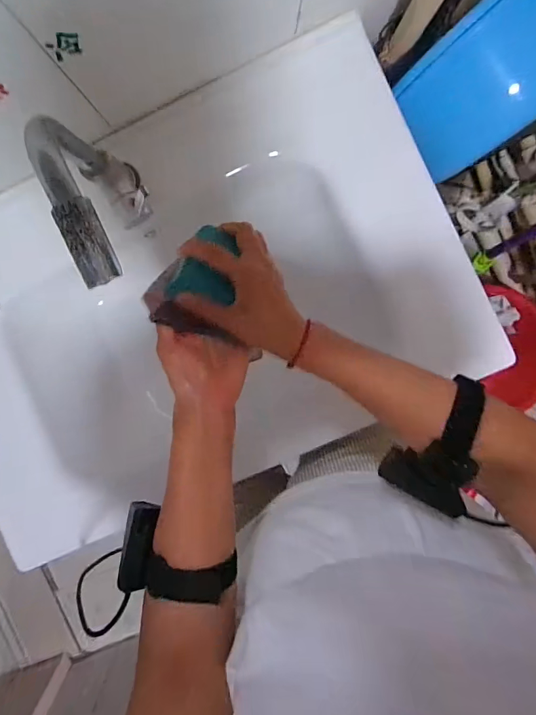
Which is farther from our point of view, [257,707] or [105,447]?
[105,447]

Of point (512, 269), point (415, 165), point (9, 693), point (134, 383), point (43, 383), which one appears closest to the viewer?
point (415, 165)

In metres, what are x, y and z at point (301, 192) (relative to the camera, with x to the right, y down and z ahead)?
(0.048, -0.248, 0.563)

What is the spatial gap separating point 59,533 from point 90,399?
18.2 cm

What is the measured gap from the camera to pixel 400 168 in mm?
496

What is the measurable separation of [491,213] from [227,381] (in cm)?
86.5

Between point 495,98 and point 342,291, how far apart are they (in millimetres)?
339

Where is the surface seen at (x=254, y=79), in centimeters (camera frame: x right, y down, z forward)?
(-1.8, -38.1, 49.3)

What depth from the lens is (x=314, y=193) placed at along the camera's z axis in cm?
55.8

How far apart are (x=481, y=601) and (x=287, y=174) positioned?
0.511m

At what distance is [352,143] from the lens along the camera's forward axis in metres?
0.512

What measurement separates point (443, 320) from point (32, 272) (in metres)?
0.557

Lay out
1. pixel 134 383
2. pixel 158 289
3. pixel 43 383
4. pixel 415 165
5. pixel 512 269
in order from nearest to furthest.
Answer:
pixel 158 289, pixel 415 165, pixel 43 383, pixel 134 383, pixel 512 269

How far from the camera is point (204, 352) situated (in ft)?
1.136

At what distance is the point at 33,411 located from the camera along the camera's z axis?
20.93 inches

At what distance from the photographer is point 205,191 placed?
0.566m

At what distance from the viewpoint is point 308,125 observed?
519 mm

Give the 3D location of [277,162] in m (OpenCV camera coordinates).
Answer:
(0.013, -0.290, 0.552)

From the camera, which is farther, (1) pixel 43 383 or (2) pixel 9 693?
(2) pixel 9 693

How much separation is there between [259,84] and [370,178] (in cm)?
19.9

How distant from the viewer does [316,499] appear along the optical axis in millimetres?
463

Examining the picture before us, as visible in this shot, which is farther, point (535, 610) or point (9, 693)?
point (9, 693)

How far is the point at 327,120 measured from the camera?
51.0cm
